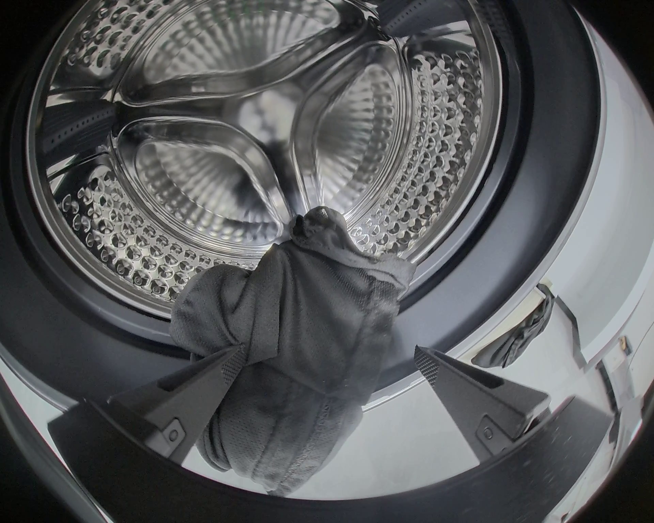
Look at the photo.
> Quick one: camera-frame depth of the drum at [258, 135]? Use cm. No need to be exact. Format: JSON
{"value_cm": 21}
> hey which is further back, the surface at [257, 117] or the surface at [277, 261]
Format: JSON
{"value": "surface at [257, 117]"}
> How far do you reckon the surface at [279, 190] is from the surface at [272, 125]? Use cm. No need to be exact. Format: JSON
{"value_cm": 10}
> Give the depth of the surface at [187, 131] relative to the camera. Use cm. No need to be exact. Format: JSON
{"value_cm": 17}
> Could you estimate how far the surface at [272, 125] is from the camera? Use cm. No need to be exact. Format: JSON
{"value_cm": 20}
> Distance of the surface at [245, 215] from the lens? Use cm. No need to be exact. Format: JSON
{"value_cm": 30}
